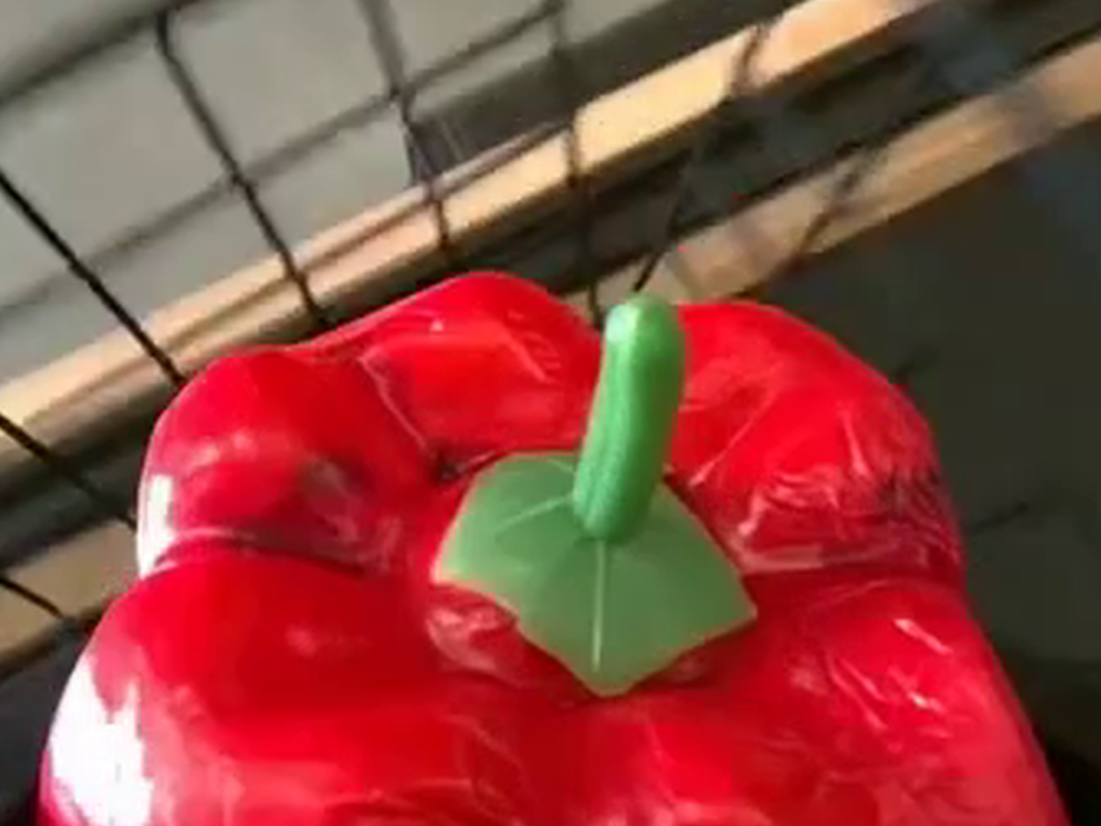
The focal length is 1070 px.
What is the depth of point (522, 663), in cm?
7.1
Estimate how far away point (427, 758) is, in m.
0.066
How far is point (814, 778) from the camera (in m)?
0.067
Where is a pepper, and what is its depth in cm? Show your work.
Position in the image: (542, 729)
Opposite edges: (90, 644), (984, 644)
Size in pixels = 984 - 90 = 894 px
Physical size ~ 6.2 cm
Distance = focal length * physical size / size in pixels = 1070 * 6.2 / 894 = 7.4 cm
